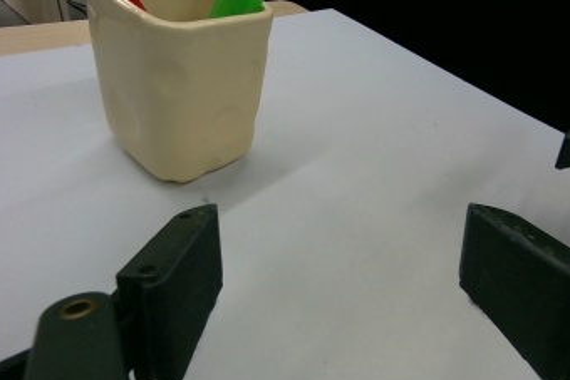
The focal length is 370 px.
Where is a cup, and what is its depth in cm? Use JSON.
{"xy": [180, 67], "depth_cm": 18.4}
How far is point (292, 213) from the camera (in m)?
0.26
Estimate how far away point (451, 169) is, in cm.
34.8
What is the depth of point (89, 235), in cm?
21.0
